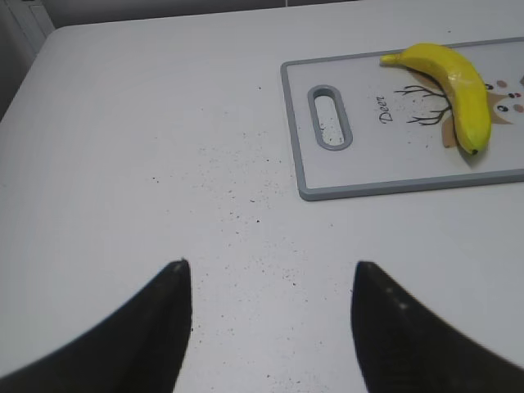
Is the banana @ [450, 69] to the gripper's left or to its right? Right.
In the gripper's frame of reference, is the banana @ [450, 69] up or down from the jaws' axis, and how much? Up 3.3 cm.
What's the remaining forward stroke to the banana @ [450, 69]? 37.5 cm.
